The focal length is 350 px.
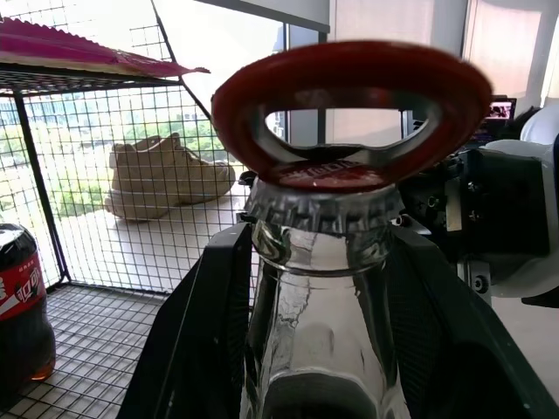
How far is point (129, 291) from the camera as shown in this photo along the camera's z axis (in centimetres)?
34.6

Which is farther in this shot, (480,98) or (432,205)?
(432,205)

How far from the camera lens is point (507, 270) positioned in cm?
14.2

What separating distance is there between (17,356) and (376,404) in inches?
9.51

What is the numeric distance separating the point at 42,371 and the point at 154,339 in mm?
248

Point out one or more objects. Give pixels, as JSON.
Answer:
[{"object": "red bottle opener", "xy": [349, 108]}, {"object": "crimped metal cap", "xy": [323, 205]}]

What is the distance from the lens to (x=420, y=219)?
0.145m

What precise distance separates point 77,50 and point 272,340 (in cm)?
17.6

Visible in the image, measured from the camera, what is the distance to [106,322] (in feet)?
0.987

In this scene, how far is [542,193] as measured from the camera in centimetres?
13.1

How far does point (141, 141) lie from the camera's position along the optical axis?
1.772ft

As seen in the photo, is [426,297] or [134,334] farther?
[134,334]

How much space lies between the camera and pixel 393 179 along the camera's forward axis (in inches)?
2.80

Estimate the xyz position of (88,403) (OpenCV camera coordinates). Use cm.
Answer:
(-12.6, 13.0, 22.3)

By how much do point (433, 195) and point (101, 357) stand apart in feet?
0.867

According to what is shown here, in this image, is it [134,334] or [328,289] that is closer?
[328,289]

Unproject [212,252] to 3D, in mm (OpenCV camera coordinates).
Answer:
(-15, 10, 79)

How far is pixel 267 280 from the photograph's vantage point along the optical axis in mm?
88
